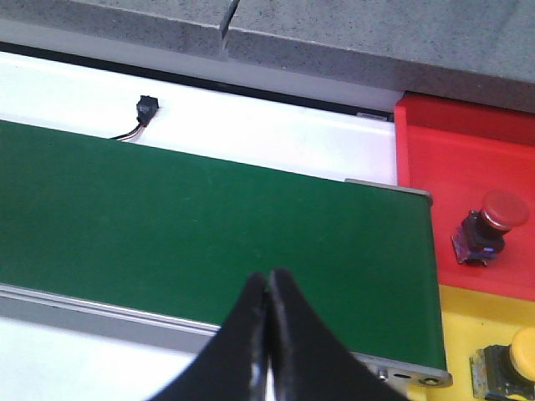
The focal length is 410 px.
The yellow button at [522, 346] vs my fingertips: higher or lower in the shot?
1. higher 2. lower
2
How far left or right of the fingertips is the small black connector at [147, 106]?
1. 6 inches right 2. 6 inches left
2
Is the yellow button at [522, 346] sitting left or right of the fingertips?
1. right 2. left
1
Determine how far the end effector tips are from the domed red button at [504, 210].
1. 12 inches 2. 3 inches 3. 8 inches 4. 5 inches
1
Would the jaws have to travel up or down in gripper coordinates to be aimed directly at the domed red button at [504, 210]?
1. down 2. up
1
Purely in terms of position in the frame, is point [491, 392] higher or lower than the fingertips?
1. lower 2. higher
1
